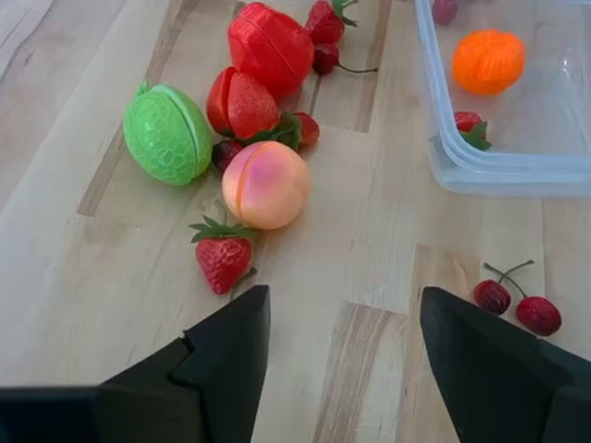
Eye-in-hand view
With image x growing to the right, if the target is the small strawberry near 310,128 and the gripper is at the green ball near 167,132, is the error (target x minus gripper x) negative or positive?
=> Positive
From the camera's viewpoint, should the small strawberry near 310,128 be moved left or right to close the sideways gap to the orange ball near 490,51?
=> Right
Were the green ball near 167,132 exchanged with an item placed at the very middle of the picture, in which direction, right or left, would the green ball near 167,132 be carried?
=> Right
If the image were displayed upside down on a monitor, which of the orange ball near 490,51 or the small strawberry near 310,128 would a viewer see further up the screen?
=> The small strawberry
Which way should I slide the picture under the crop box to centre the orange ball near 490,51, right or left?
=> Left
